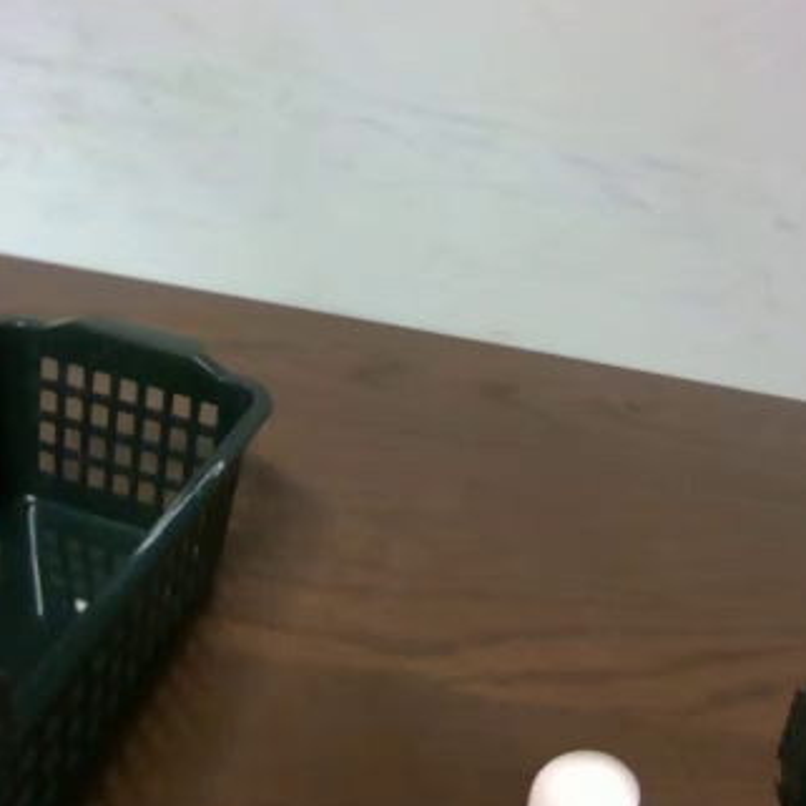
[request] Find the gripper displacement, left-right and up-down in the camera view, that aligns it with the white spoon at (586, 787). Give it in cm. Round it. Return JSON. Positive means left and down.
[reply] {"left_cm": -7, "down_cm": 16}
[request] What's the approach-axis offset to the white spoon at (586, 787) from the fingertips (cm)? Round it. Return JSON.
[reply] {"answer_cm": 14}
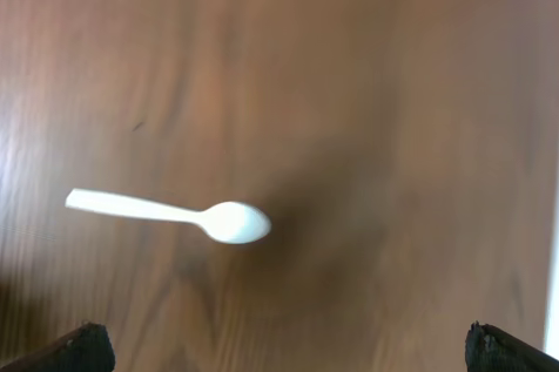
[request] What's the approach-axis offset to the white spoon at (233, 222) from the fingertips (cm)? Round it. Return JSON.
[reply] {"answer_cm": 24}
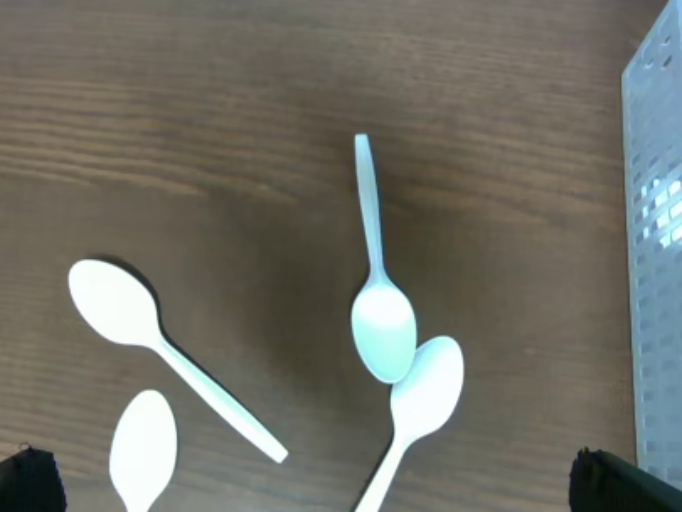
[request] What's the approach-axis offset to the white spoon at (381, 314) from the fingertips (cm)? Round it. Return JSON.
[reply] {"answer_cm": 21}
